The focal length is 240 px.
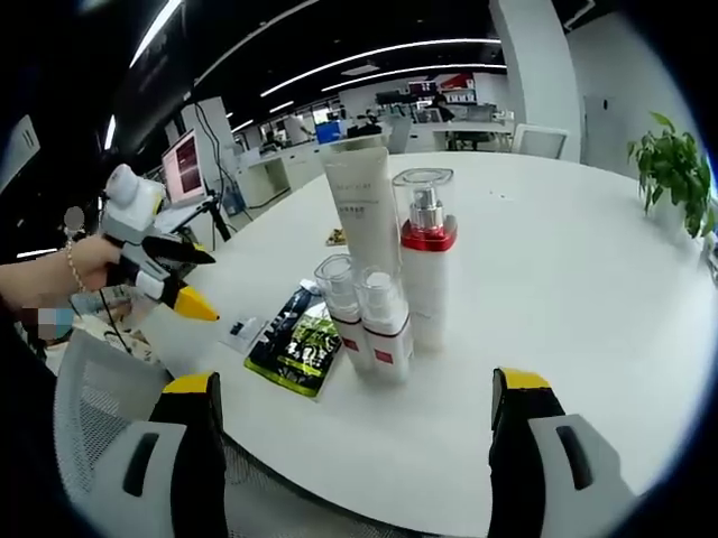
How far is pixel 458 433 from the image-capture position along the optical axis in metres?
0.15

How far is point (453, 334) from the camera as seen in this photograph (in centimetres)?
23.1

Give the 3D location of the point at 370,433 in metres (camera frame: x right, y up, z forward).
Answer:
(0.013, -0.140, 0.169)

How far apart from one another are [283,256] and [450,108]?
3.70 metres

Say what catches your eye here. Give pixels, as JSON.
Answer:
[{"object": "white round desk", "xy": [560, 291]}]

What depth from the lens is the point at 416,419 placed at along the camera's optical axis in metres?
0.17

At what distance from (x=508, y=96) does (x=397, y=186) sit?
20.513ft

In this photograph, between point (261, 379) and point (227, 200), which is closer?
point (261, 379)

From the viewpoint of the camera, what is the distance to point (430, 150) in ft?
6.76

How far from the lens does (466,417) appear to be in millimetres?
157

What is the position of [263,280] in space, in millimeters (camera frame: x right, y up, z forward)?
(-165, -19, 404)

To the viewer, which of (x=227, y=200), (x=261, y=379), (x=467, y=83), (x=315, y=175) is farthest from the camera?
(x=467, y=83)

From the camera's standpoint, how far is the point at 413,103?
13.670 ft

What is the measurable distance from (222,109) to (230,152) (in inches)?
57.40

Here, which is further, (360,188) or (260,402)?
(260,402)

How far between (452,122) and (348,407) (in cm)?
335.9

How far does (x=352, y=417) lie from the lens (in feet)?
0.61

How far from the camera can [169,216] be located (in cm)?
64.0
